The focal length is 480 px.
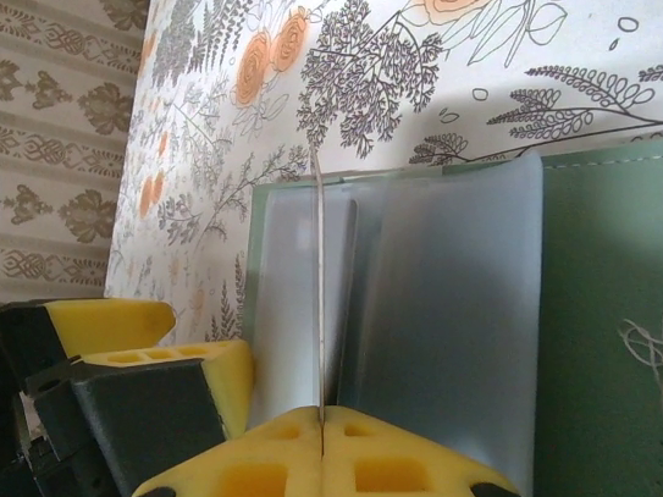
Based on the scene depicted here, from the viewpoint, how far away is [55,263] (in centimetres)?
57.2

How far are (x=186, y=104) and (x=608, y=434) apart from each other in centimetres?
34.3

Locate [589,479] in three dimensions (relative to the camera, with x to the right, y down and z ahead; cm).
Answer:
(4.6, 4.1, 8.6)

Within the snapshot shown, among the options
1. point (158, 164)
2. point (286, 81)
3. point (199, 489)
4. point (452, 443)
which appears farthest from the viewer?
point (158, 164)

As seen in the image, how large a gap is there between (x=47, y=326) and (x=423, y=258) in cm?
19.5

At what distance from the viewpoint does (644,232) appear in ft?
0.28

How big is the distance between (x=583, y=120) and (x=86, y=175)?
616 mm

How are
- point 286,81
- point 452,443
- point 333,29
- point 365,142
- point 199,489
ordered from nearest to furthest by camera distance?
point 199,489, point 452,443, point 365,142, point 333,29, point 286,81

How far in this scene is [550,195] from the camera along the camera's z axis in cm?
9.9

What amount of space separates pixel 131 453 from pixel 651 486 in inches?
4.96

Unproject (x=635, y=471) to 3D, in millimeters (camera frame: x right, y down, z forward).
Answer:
(50, 37, 80)

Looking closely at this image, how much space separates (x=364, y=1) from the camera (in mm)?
171

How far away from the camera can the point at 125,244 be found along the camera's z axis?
0.47 meters

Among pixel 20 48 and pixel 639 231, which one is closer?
pixel 639 231

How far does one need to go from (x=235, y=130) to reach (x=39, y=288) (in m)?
0.44

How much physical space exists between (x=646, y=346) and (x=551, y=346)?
1.7 centimetres

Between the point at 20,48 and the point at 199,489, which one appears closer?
the point at 199,489

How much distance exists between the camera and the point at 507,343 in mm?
97

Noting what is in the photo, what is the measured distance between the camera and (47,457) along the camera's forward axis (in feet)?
0.44

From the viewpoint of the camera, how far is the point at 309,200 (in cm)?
15.3

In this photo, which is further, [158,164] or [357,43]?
[158,164]

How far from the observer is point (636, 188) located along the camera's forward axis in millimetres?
86

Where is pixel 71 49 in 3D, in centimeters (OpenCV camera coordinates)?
(-32.5, -24.9, 58.1)
